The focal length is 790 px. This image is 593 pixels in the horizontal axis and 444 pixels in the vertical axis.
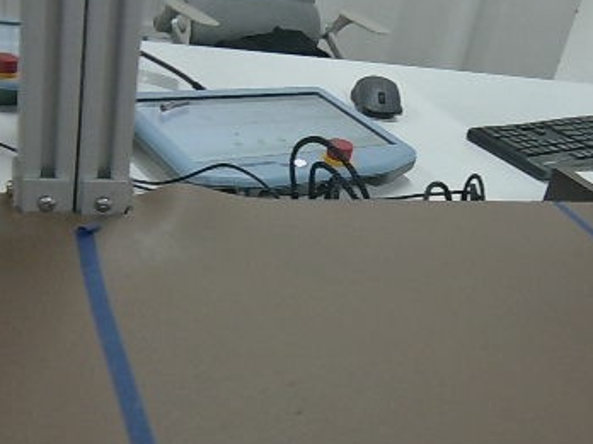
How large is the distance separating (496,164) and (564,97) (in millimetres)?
403

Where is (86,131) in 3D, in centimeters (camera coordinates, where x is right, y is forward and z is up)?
(-11.8, 45.6, 5.1)

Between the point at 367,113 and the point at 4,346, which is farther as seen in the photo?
the point at 367,113

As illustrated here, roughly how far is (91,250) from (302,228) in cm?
14.4

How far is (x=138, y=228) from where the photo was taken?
49.2cm

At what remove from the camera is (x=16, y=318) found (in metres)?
0.40

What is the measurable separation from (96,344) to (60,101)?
0.14 metres

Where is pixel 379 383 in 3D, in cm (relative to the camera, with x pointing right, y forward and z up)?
(4.3, 40.7, -8.4)

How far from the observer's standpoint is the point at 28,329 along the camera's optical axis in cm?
39.2

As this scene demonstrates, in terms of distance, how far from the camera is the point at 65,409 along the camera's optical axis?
1.147 ft

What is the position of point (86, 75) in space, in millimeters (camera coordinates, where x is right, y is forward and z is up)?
(-114, 440, 79)

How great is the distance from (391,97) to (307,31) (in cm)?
108.8

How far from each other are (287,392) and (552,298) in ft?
0.73

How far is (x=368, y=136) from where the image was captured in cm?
89.2

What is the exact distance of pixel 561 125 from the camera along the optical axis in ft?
3.70

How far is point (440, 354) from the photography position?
0.44 metres

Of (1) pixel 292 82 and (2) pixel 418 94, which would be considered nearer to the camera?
(1) pixel 292 82

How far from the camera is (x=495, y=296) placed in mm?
506

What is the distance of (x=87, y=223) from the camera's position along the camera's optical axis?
482 mm

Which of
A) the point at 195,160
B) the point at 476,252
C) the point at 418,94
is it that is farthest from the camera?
the point at 418,94

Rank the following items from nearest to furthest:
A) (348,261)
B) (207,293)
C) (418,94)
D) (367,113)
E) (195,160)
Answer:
(207,293), (348,261), (195,160), (367,113), (418,94)

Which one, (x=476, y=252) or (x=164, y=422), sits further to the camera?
(x=476, y=252)

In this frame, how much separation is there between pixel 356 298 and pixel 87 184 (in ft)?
0.56
